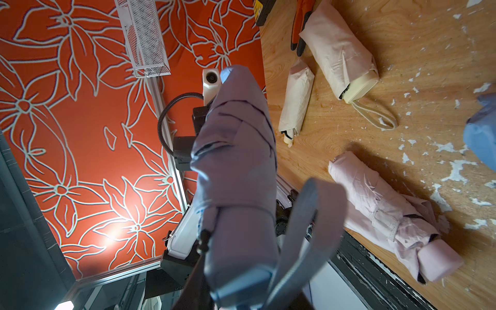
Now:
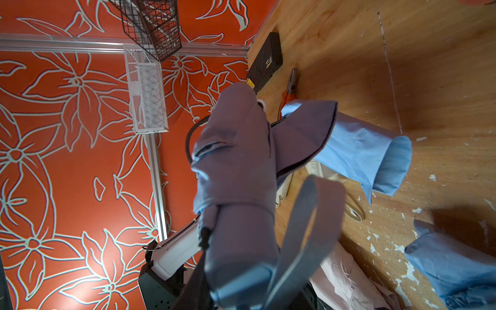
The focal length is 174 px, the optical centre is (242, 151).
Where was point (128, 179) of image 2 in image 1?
[136, 128]
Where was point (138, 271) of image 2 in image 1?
[158, 214]
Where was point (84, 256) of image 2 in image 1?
[108, 201]
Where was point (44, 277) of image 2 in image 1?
[77, 218]
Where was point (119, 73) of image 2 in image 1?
[109, 7]
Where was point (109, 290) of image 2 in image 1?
[136, 229]
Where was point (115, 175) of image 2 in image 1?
[124, 124]
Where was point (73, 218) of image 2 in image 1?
[92, 167]
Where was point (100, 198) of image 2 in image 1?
[113, 148]
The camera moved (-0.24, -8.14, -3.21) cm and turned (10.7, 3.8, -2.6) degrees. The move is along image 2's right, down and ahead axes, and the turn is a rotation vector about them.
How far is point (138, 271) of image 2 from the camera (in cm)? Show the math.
In image 1: (158, 214)
Lens distortion: small, but non-square pixels can throw off triangulation
Estimated depth ≈ 70.4 cm
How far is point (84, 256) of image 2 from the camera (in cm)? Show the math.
In image 1: (108, 201)
Lens distortion: small, but non-square pixels can throw off triangulation
Estimated depth ≈ 64.9 cm
